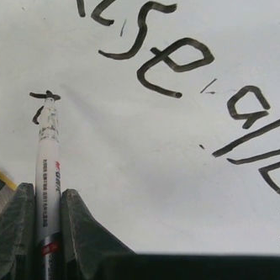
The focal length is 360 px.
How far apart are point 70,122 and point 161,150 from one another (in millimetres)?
51

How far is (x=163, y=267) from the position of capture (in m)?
0.04

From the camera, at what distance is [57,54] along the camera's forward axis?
173 mm

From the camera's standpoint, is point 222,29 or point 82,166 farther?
point 82,166

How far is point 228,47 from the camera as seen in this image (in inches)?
6.12

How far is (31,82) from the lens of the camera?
0.615 ft

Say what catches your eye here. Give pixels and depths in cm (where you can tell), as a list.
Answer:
- white marker [48, 165]: 13.9 cm
- small fresh black stroke [45, 96]

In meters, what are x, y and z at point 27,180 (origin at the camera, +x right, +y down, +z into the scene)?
(-0.078, 0.028, 0.244)

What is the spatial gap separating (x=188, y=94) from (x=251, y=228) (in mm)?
93

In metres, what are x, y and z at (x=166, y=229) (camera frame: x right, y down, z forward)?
(0.016, 0.058, 0.241)

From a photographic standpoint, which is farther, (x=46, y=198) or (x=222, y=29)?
(x=222, y=29)

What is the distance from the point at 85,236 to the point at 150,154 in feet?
0.37

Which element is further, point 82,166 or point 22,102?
point 82,166

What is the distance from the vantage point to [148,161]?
0.20 meters

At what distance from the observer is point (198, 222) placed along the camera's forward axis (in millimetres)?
228

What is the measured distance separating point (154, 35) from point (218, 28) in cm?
2.5

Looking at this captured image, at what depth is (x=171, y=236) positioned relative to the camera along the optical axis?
244mm

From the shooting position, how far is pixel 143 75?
17.1 centimetres
